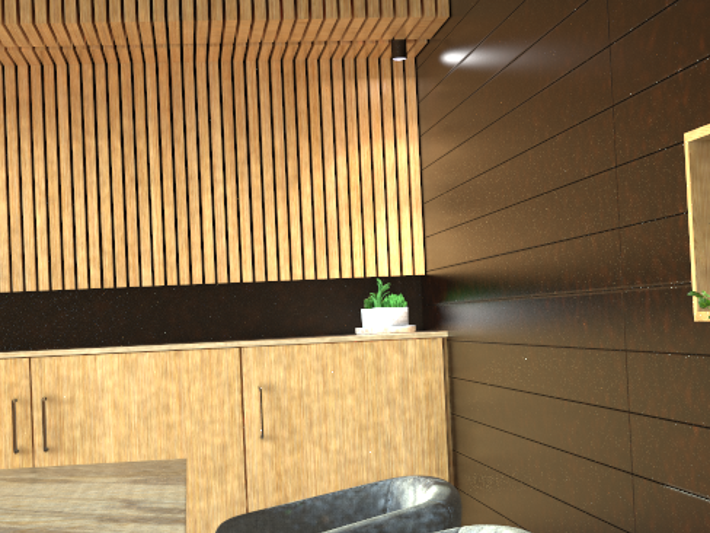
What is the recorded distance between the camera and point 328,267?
8529 mm

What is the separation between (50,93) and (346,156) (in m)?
1.96

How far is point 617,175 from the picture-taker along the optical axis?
464 centimetres

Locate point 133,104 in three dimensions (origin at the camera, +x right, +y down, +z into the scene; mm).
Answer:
(-1448, -1058, 8413)

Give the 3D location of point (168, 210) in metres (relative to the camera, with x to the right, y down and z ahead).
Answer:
(-1.19, -0.36, 8.21)

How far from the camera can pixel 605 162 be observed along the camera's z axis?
4.76 metres

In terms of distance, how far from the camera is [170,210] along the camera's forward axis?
821 cm

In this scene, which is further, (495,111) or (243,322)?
(243,322)

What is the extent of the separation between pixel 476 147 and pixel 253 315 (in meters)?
2.29

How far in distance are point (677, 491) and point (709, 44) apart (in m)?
1.43

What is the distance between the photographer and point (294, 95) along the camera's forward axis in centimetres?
856

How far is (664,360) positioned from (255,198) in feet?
14.5

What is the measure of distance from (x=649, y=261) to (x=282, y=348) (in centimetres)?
364

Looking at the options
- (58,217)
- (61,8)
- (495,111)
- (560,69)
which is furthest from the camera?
(58,217)

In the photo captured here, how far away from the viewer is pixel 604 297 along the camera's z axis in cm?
484

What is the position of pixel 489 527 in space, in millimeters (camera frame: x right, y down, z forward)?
(277, 538, 2657)

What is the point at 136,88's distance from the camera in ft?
27.0

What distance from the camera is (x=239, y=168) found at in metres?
8.29

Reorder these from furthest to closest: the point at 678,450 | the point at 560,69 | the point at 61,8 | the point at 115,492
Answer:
1. the point at 61,8
2. the point at 560,69
3. the point at 678,450
4. the point at 115,492

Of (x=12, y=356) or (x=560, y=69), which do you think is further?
(x=12, y=356)

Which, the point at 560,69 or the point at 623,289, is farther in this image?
the point at 560,69

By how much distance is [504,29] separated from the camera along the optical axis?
20.2ft

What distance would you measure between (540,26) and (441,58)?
2.12 metres
